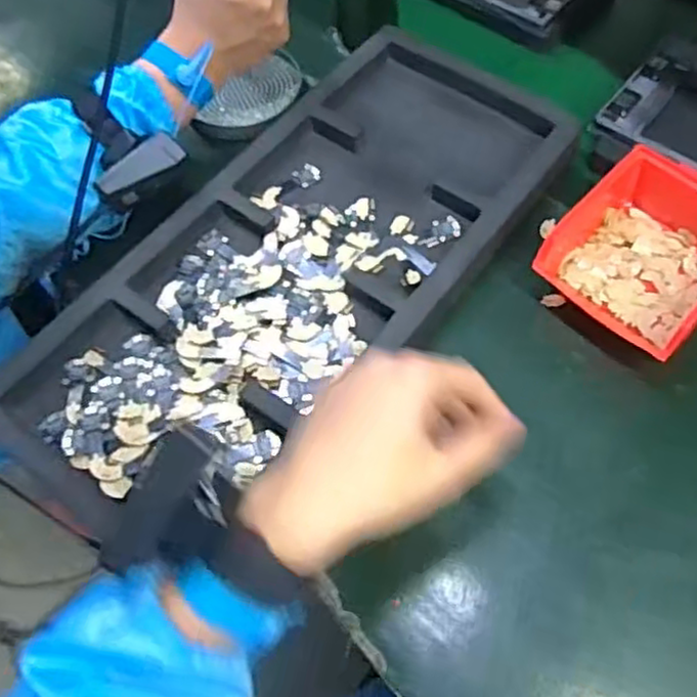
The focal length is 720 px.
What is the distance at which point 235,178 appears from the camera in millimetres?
601

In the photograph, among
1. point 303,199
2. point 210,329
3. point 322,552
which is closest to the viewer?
point 322,552

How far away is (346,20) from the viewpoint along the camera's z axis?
25.29 inches

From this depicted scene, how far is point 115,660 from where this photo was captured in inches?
13.42

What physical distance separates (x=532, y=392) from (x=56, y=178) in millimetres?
386

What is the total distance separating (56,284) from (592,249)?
1.427 feet

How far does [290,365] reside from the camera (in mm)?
529

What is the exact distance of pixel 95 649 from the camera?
0.344m

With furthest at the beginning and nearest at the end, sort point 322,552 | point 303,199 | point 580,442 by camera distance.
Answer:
point 303,199 > point 580,442 > point 322,552

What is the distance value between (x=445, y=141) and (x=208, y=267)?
229 millimetres

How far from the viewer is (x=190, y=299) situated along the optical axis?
0.562 meters

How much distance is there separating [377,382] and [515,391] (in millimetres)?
177

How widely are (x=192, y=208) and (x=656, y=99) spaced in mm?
424

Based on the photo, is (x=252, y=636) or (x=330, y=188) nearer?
(x=252, y=636)

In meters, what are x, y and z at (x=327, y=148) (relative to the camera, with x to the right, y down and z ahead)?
(-0.018, -0.175, 0.622)

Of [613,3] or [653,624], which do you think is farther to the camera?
[613,3]

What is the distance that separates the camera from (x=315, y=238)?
57.8 centimetres

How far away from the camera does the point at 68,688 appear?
1.105 ft

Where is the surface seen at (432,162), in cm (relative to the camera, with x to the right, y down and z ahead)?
(7.3, -16.1, 60.4)

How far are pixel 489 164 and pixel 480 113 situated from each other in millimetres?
62

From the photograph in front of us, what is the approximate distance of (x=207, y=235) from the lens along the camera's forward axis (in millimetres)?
593

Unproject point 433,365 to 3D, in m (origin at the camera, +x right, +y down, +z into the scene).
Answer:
(0.046, 0.009, 0.382)
